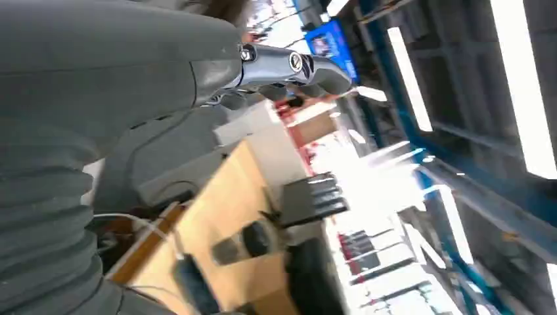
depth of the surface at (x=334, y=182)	4.9 feet
